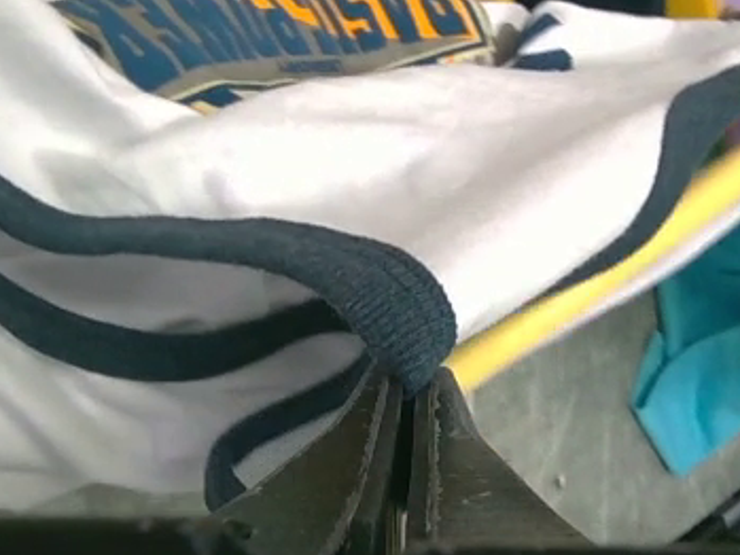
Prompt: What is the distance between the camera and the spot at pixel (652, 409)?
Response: approx. 19.7 in

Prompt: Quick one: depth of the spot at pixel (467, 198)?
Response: approx. 7.1 in

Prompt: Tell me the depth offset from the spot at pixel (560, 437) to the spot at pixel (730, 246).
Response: approx. 3.9 in

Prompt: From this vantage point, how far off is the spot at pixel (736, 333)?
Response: approx. 20.2 in

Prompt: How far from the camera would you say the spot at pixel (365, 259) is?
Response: approx. 5.7 in

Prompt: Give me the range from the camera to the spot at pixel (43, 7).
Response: approx. 7.5 in

